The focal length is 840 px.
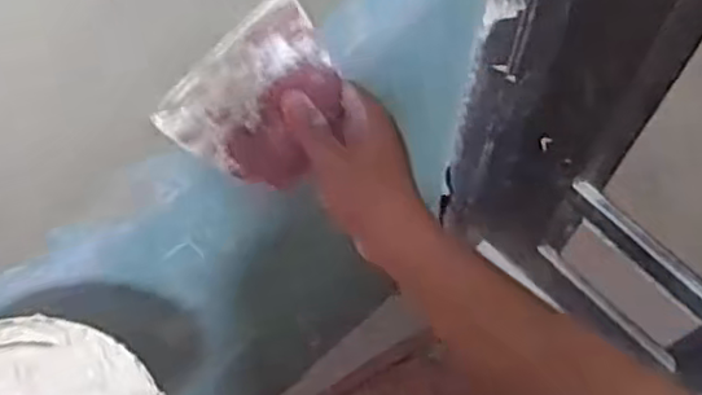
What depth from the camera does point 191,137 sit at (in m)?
0.565

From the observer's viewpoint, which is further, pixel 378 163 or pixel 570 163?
pixel 570 163

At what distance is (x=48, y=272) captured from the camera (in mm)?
606

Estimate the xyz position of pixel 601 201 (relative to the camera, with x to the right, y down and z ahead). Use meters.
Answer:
(0.330, 0.005, 1.117)

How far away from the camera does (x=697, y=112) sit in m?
0.860

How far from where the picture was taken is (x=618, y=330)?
4.465 feet

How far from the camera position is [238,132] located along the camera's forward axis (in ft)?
1.877

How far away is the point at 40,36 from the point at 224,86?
0.149 m

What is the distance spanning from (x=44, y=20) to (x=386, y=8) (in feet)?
1.067

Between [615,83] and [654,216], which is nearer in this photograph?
[615,83]

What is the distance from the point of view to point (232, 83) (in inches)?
22.22

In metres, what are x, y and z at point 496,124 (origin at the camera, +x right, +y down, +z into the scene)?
(0.176, -0.088, 1.022)

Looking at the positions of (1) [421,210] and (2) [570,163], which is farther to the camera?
(2) [570,163]

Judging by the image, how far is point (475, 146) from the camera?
3.503 feet

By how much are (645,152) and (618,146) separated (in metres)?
0.041

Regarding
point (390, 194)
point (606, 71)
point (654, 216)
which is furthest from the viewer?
point (654, 216)

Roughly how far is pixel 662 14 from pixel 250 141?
17.21 inches

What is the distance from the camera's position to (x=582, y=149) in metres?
1.077

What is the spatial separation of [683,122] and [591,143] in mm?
169

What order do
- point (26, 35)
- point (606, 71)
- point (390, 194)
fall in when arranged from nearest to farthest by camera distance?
1. point (26, 35)
2. point (390, 194)
3. point (606, 71)

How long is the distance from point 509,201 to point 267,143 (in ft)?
2.694

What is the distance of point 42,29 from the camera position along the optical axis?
1.418 feet

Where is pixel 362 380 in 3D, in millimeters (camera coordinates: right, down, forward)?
(19, 313, 1450)
